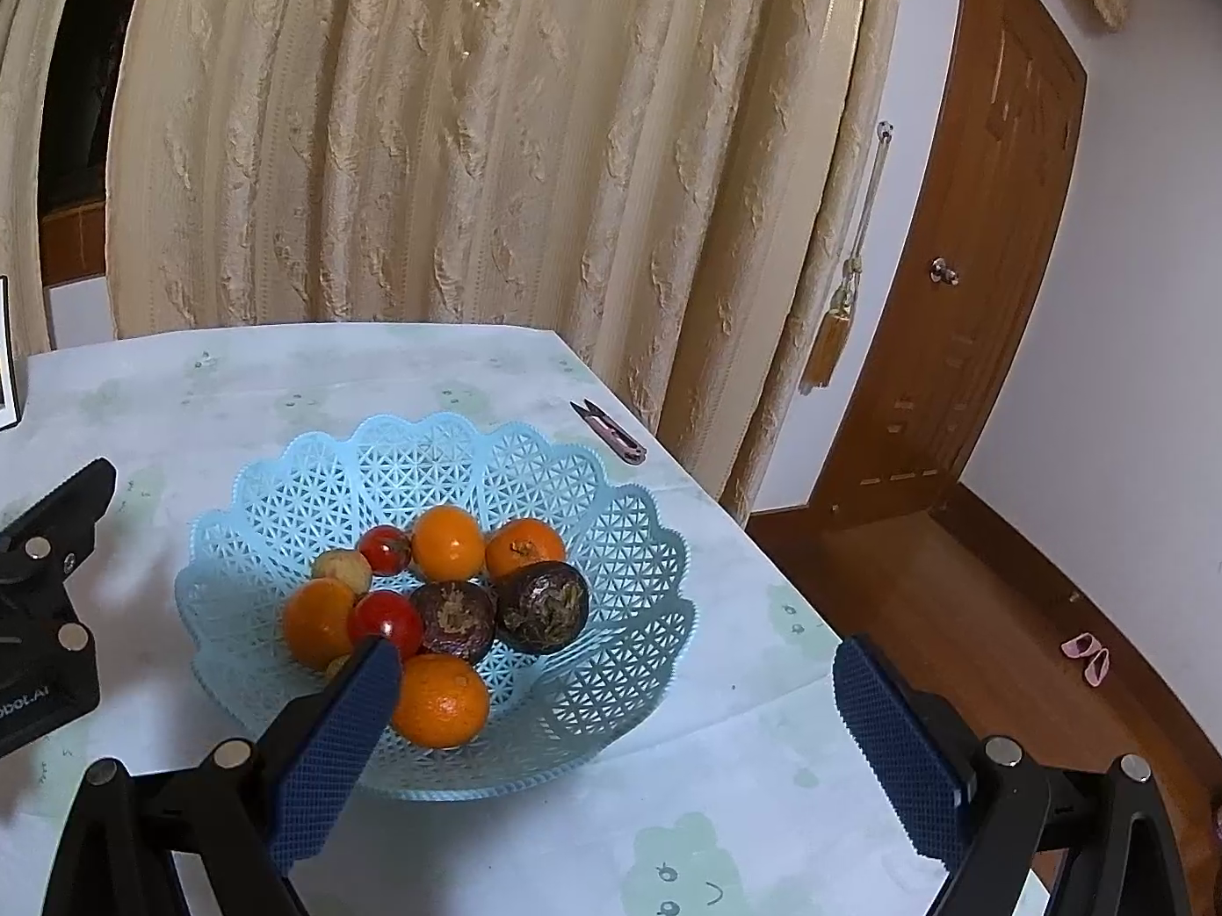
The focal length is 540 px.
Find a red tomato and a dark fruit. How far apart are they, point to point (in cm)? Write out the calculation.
Red tomato: at (381, 612), depth ≈ 18.6 cm
Dark fruit: at (542, 601), depth ≈ 22.1 cm
Gap in the image plane ≈ 5.7 cm
Depth gap = 22.1 − 18.6 = 3.5 cm
Total distance = √(gap in the image plane² + depth gap²) = √(5.7² + 3.5²) = 6.7 cm
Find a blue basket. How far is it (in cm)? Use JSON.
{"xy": [557, 708], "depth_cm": 20.2}
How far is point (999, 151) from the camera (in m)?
1.071
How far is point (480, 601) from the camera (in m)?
0.221
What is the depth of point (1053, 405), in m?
1.582
